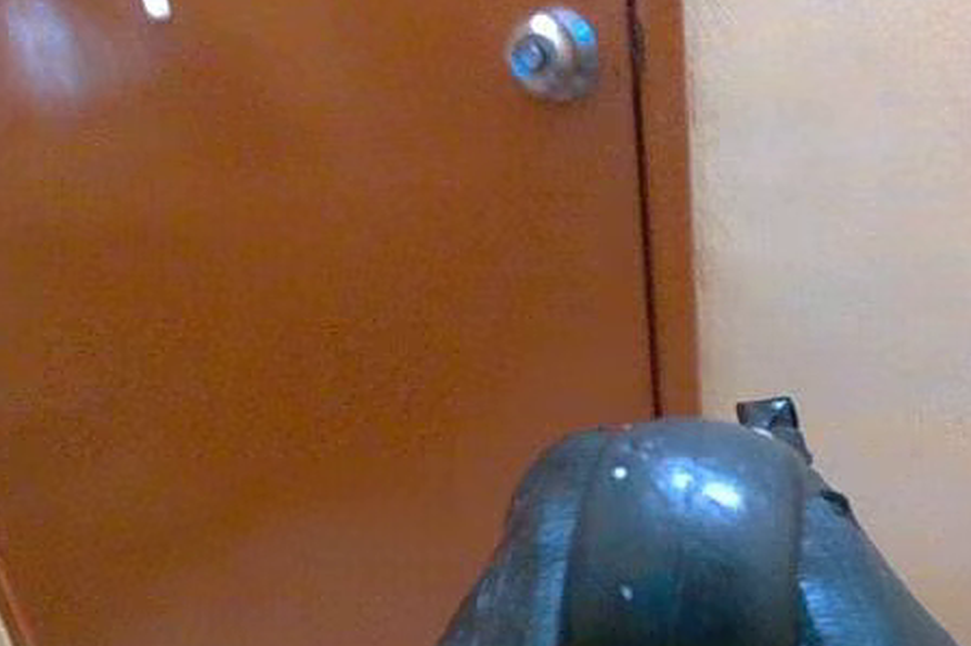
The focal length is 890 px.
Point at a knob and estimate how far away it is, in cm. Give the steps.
Pixel: (551, 53)
Edge pixels: (506, 54), (597, 54)
Size in the image = 597 - 506 = 91 px
True size ≈ 6.2 cm
Depth = focal length · true size / size in the image = 890 · 6.2 / 91 = 60.6 cm
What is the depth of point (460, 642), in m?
0.069
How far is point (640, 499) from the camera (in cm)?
6.0
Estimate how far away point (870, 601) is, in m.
0.066
